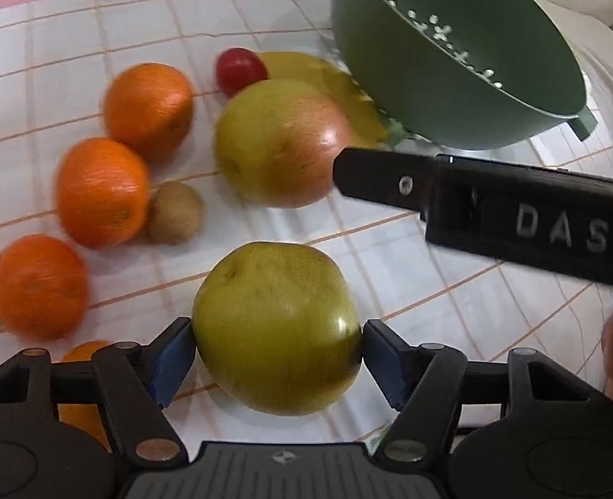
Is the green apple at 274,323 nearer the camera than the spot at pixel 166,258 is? yes
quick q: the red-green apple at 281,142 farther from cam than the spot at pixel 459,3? no
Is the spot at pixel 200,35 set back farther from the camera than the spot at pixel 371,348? yes
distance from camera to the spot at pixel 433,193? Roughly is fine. 98 millimeters
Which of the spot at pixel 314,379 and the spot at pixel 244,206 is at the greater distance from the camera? the spot at pixel 244,206
